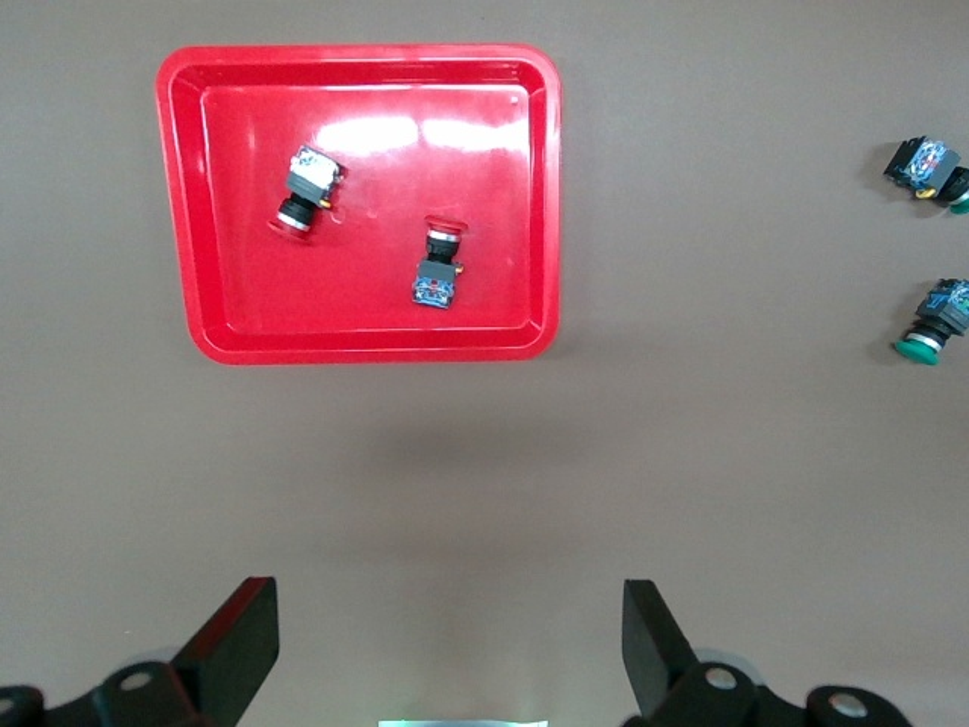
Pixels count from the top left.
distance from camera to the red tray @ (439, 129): 51.3 centimetres
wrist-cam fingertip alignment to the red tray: Left: 3.4 centimetres / up: 24.2 centimetres
